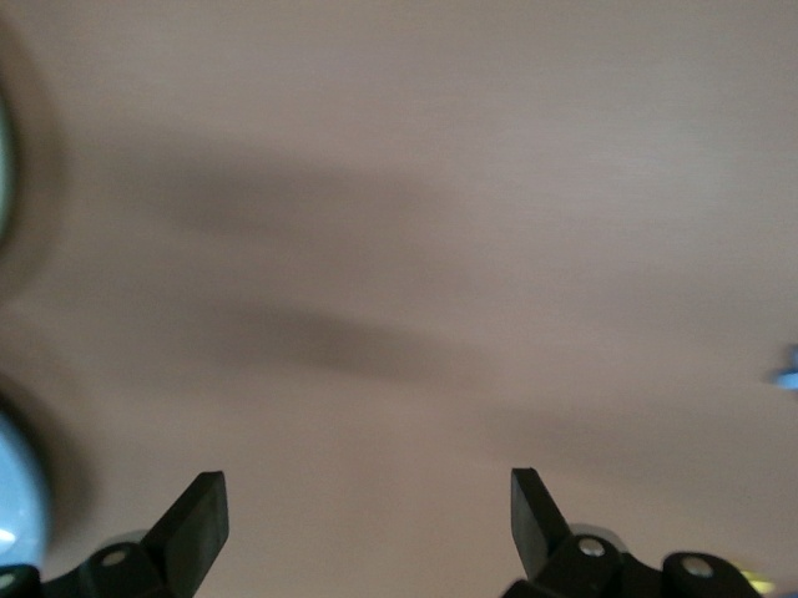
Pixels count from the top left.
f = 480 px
Prompt: By how much should the gripper move forward to bring its tips level with the blue plate seen at (23, 482)?
[A] 24.7 centimetres [B] 11.3 centimetres
Response: B

Prompt: Looking at the image, how far left or right of the fingertips is the blue plate seen at (23, 482)?
[A] right 21.1 centimetres [B] left 21.1 centimetres
Response: B

